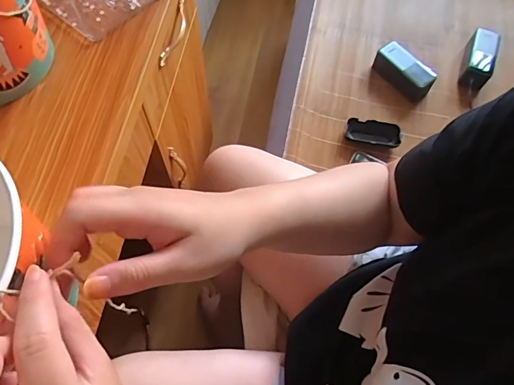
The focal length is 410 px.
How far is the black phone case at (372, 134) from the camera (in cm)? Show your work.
Edge pixels: (346, 128), (400, 137)
Physical size ≈ 11.6 cm
Apparent size = √((400 - 346)² + (137 - 128)²) = 55 px
Depth = focal length × physical size / apparent size = 410 × 11.6 / 55 = 86.5 cm
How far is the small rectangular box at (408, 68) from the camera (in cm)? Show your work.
Edge pixels: (378, 50), (428, 92)
Physical size ≈ 14.8 cm
Apparent size = √((428 - 378)² + (92 - 50)²) = 65 px
Depth = focal length × physical size / apparent size = 410 × 14.8 / 65 = 93.4 cm
